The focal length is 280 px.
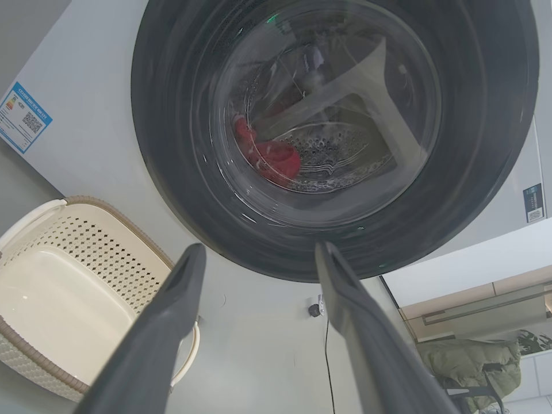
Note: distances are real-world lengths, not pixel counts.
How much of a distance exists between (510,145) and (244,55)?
1.077 ft

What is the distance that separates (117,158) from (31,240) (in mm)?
175

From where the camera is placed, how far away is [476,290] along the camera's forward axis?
3.102m

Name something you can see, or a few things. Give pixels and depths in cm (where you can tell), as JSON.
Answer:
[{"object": "perforated steel drum", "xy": [330, 152]}, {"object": "clothes", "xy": [279, 158], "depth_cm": 46.3}]

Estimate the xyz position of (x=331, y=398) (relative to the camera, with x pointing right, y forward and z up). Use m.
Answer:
(0.228, 1.112, -0.784)

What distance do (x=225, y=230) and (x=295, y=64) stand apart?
0.255m

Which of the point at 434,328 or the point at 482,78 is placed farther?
the point at 434,328

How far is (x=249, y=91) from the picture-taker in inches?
15.69

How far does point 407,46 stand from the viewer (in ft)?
1.097

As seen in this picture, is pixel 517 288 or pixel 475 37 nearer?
pixel 475 37

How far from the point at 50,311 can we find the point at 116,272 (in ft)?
0.365

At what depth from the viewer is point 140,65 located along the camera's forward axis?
32.3 cm

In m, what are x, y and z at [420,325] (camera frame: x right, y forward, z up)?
(1.733, 3.375, -1.425)

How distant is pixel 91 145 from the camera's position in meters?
0.420

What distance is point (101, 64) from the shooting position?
35.7 centimetres

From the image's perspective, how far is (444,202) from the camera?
374 mm

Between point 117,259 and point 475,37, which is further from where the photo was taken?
point 117,259

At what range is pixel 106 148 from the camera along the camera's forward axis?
0.424 m
